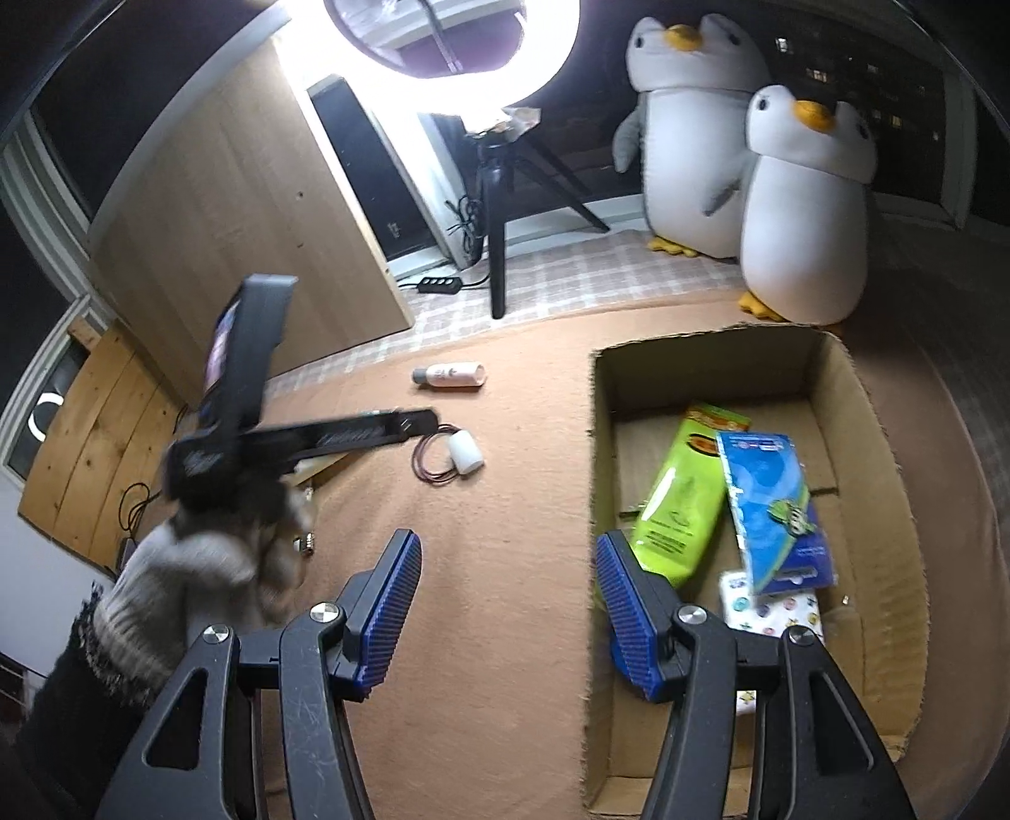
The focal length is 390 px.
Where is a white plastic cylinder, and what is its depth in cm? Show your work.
Pixel: (468, 459)
Edge pixels: (454, 433), (474, 471)
Span in the image = √((474 - 454)² + (471 - 433)²) = 43 px
Real span ≈ 3.4 cm
Depth = focal length · real span / span in the image = 390 · 3.4 / 43 = 30.8 cm
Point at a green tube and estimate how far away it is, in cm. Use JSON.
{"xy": [671, 533], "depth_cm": 19.3}
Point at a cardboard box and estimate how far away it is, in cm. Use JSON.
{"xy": [790, 377], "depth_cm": 22.2}
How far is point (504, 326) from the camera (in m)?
0.384
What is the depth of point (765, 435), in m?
0.214
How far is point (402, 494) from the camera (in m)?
0.309
